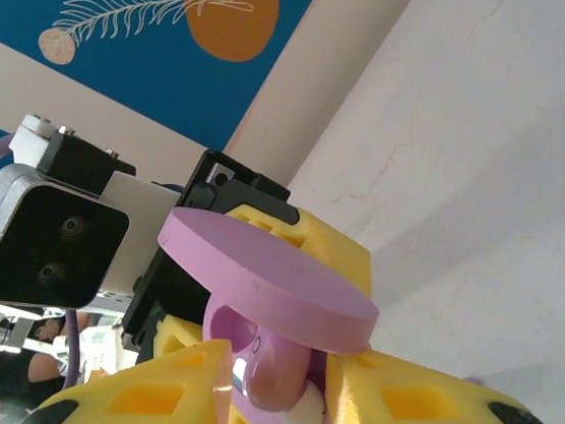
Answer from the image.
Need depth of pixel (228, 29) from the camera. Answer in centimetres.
Roughly 65.3 centimetres
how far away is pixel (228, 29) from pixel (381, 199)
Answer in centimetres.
Roughly 37.5 centimetres
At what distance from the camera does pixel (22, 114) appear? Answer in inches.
Roughly 24.0 inches
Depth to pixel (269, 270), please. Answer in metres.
Roughly 0.077 metres
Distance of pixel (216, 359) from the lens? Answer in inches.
Roughly 3.1 inches
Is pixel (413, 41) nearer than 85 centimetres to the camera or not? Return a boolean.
True
